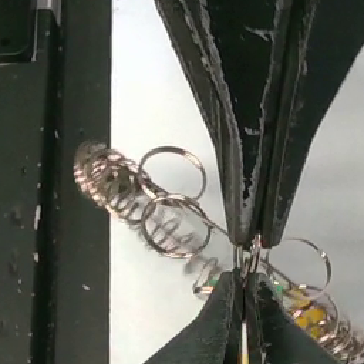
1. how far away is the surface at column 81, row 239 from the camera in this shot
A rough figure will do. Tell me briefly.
Measured from the camera, the surface at column 81, row 239 is 34 cm away.
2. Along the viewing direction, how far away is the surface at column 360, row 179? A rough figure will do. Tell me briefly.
The surface at column 360, row 179 sits 33 cm from the camera.
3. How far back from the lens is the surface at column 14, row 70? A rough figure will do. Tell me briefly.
The estimated depth of the surface at column 14, row 70 from the camera is 38 cm.
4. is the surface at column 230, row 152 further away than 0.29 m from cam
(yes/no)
No
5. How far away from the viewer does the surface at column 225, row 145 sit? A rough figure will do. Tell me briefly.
The surface at column 225, row 145 has a depth from the camera of 14 cm.
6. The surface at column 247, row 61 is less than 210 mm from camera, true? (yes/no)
Yes
